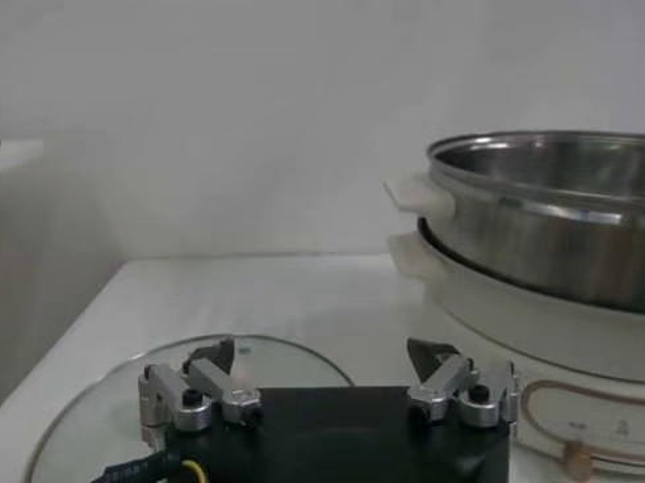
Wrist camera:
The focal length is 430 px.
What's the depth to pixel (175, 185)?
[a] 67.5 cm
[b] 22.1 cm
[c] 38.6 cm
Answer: a
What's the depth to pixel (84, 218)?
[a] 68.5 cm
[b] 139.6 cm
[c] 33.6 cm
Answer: a
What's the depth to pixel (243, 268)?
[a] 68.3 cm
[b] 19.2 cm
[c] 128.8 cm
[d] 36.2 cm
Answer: a
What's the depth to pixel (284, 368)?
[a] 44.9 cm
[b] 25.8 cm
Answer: a
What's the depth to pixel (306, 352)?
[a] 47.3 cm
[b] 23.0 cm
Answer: a
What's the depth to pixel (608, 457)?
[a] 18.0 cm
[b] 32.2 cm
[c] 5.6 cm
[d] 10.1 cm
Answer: b
